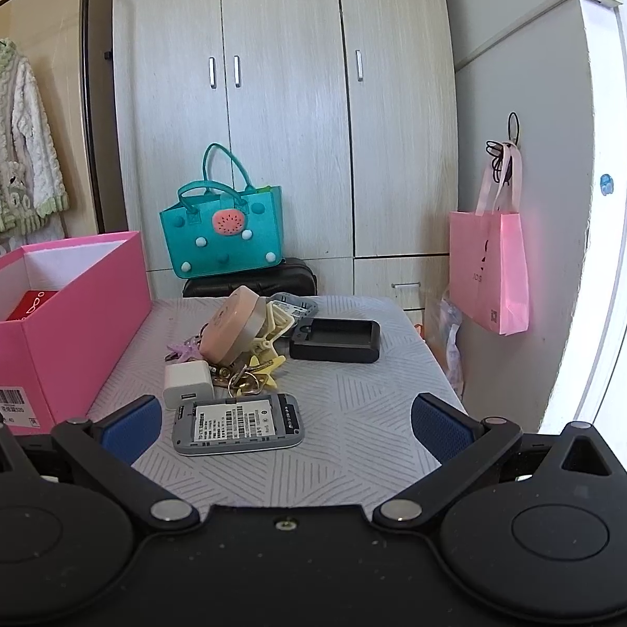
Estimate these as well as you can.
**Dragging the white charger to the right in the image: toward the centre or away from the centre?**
toward the centre

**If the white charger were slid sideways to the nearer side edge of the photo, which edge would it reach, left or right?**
left

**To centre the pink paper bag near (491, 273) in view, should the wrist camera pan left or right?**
right

